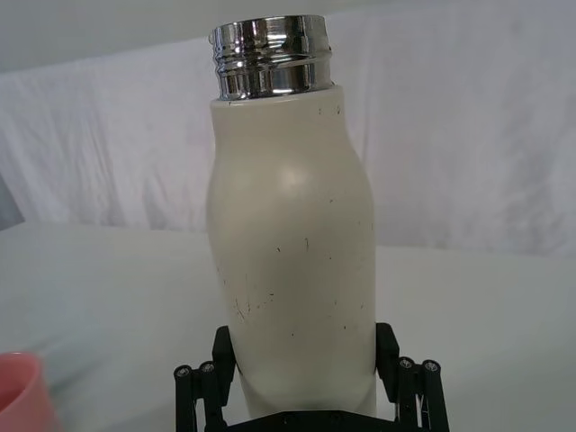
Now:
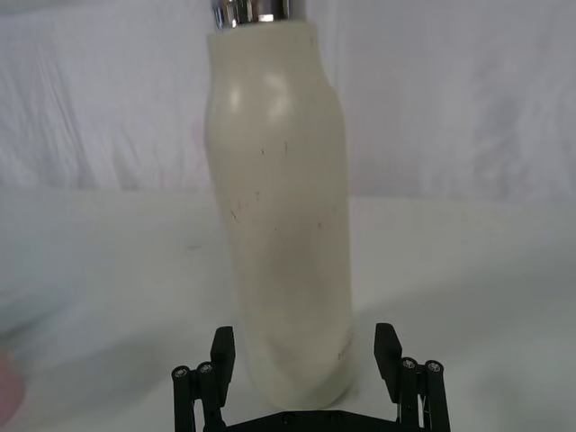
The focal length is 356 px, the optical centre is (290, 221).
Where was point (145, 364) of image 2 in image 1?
out of view
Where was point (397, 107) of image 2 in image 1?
[426, 161]
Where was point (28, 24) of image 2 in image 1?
[74, 74]
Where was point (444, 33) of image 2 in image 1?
[474, 93]
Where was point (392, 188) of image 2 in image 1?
[420, 238]
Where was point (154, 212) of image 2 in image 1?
[184, 256]
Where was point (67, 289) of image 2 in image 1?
[105, 340]
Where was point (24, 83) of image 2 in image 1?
[65, 125]
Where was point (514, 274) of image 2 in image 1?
[556, 345]
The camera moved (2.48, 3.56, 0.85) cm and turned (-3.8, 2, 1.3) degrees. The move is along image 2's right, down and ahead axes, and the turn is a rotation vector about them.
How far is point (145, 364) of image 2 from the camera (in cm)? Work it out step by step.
In image 1: out of view, so can't triangulate
Estimated depth: about 25.8 cm
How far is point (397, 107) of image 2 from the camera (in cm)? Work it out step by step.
In image 1: (426, 161)
Lens distortion: small
Without the rotation = (426, 161) rotated by (3.8, -2, -1.3) degrees = (412, 134)
Parallax in y = 134 - 107 = 27 px
Pixels from centre = 134 - 221 = -87 px
Depth = (focal length * move down - pixels from centre * move ahead) / parallax = (356 * 3.56 - (-87) * 0.85) / 27 = (1267.36 - (-73.95)) / 27 = 1341.31 / 27 = 49.7 cm
